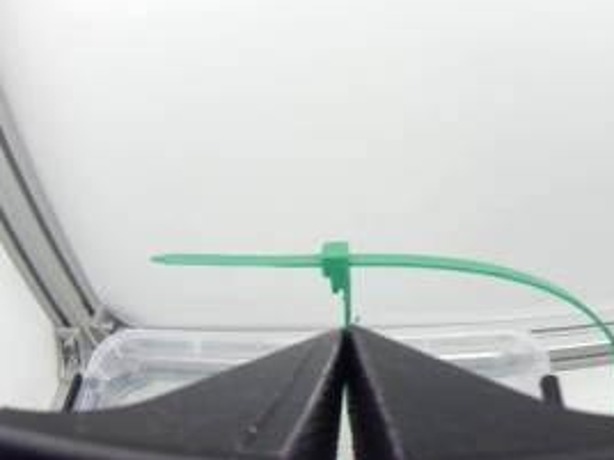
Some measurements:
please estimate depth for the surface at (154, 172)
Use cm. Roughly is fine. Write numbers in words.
thirty-nine centimetres

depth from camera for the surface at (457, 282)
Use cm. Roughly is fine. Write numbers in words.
forty-four centimetres

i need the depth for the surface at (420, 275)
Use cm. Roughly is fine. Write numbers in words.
forty-four centimetres

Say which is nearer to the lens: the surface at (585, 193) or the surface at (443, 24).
the surface at (443, 24)

